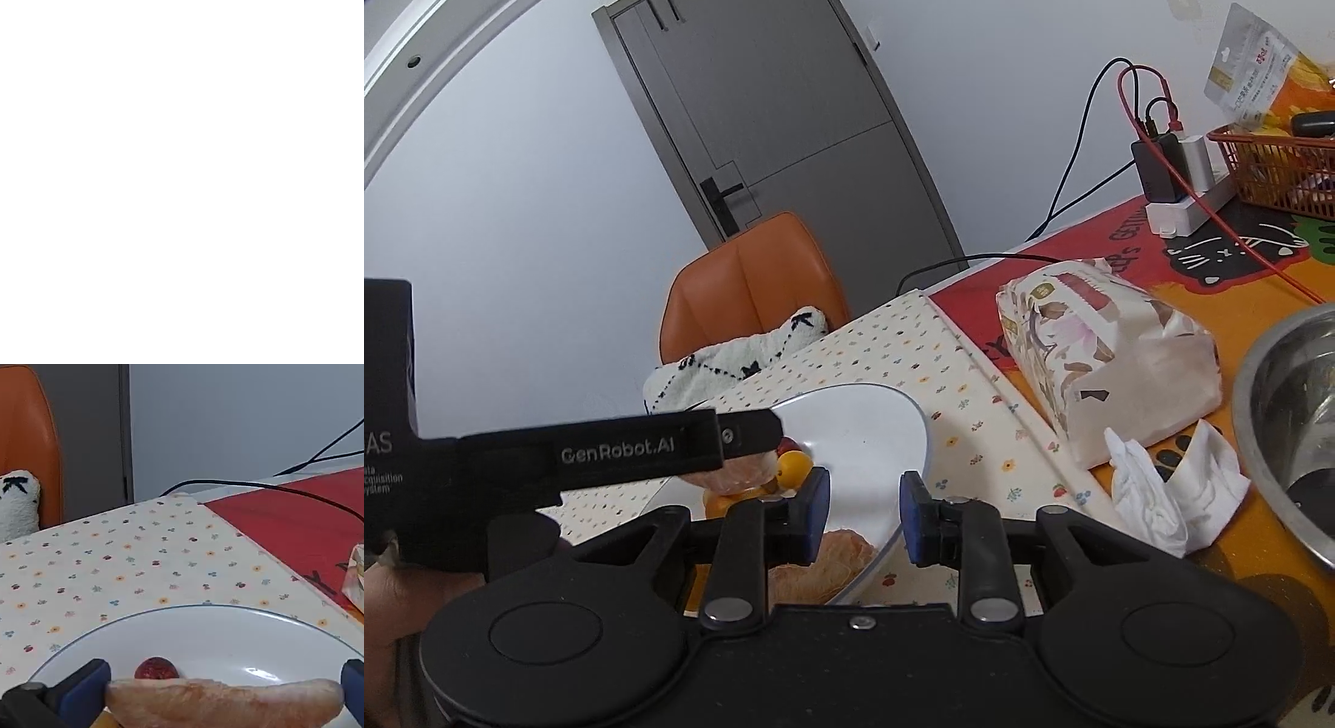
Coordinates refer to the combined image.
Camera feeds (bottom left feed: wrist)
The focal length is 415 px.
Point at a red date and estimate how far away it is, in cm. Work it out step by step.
Location: (157, 669)
Opposite edges: (137, 667), (175, 667)
Span in the image = 175 − 137 = 38 px
Real span ≈ 2.2 cm
Distance = focal length × real span / span in the image = 415 × 2.2 / 38 = 24.0 cm
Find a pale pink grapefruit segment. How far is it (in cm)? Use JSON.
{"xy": [227, 712], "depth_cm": 13.5}
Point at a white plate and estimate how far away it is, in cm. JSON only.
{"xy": [233, 640], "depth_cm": 25.3}
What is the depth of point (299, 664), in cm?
23.9
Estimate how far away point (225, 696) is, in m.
0.136
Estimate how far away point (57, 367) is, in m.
1.368
